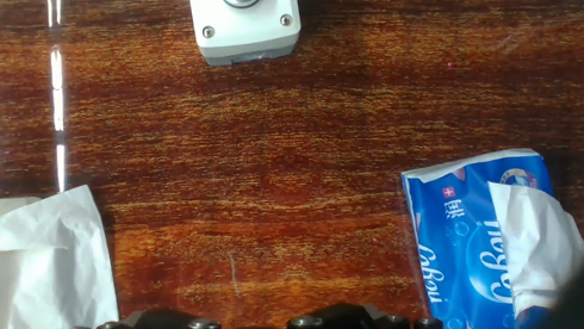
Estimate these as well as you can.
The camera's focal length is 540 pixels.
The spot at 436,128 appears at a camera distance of 43.5 centimeters.
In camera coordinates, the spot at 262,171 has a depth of 42.5 centimeters.
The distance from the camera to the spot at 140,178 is 41.7 centimeters.
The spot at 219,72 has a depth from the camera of 42.2 centimeters.
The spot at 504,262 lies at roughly 38.6 centimeters from the camera.
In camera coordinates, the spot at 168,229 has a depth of 41.9 centimeters.
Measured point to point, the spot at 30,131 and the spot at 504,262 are 36.5 centimeters apart.
